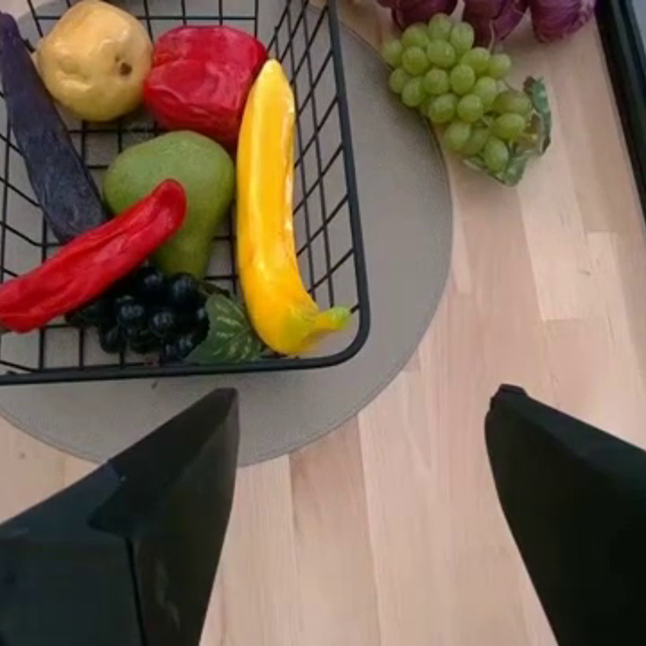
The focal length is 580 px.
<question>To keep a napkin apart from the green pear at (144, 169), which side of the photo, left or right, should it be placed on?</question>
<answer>Right.</answer>
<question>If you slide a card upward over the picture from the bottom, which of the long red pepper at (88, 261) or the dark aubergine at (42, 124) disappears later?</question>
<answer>The dark aubergine.</answer>
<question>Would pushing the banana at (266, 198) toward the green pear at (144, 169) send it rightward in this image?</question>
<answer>No.</answer>
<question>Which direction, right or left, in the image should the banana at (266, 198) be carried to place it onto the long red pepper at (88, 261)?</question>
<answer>Left.</answer>
